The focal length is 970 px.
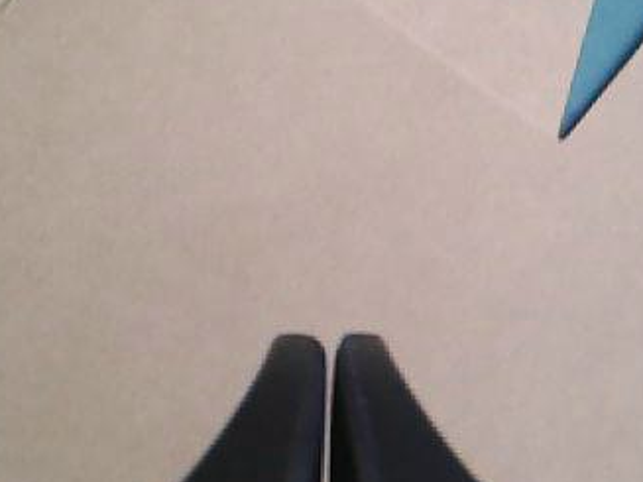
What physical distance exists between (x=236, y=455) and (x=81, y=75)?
260mm

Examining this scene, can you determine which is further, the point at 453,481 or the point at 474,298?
the point at 474,298

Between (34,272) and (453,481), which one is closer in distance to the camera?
(453,481)

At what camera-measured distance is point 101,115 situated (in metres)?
0.328

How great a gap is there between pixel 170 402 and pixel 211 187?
0.072 m

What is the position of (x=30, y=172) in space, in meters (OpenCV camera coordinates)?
(-0.097, -0.023, 0.323)

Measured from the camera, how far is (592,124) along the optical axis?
0.352 metres

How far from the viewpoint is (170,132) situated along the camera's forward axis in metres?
0.331

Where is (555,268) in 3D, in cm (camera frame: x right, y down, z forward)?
(8.3, 0.9, 34.6)

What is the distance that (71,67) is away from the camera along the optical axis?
1.076 feet

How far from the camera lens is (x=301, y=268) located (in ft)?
1.097

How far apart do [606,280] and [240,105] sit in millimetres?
143

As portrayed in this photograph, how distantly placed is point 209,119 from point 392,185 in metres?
0.068

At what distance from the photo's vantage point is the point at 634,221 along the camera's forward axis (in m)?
0.352

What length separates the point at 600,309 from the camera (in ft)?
1.140

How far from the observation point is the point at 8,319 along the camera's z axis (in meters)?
0.319

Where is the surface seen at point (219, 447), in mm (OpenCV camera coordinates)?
(-10, 19, 93)

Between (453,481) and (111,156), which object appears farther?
(111,156)

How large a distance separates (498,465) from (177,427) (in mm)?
108

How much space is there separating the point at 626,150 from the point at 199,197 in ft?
0.509

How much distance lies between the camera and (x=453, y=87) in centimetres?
34.7
